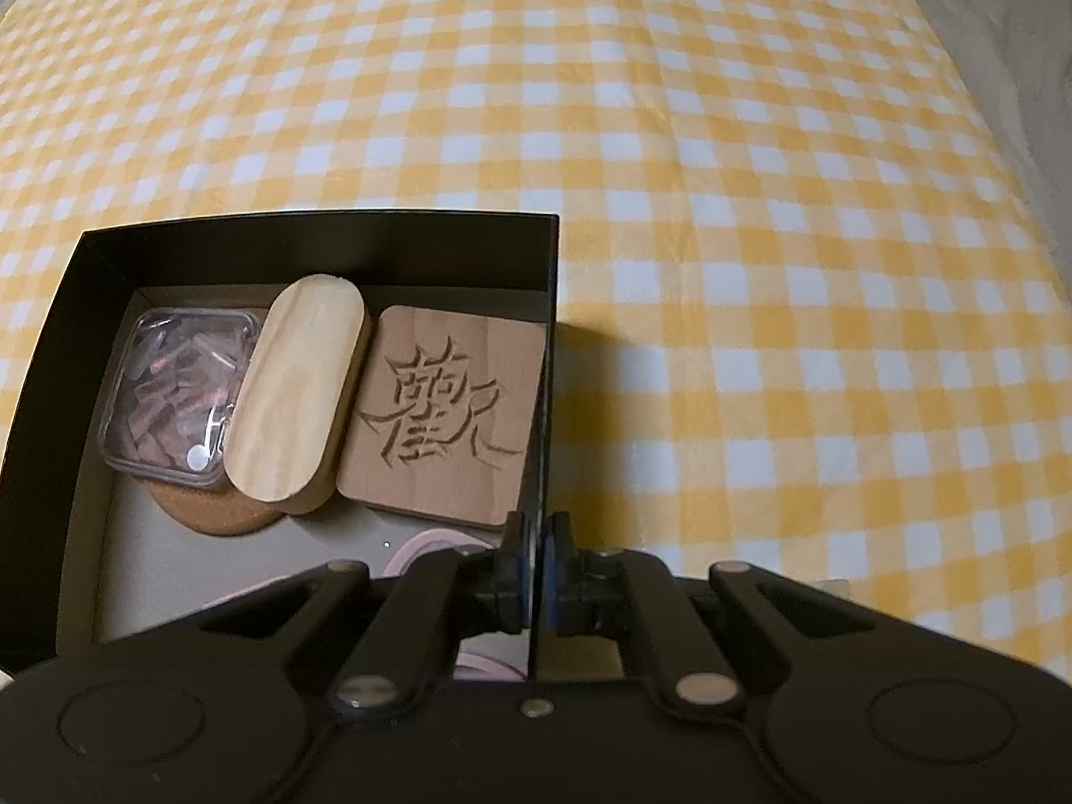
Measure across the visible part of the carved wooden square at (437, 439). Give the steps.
Actual size ≈ 7.5 cm
Endpoints: (424, 515), (461, 312)
Apparent size = √((461 − 424)² + (515 − 312)²) = 206 px
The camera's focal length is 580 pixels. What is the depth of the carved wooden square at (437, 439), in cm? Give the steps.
Distance = focal length × actual size ÷ apparent size = 580 × 7.5 ÷ 206 = 21.1 cm
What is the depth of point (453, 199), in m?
0.26
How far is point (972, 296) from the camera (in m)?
0.24
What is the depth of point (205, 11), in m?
0.35
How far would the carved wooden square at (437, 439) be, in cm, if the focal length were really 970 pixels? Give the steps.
Distance = focal length × actual size ÷ apparent size = 970 × 7.5 ÷ 206 = 35.3 cm
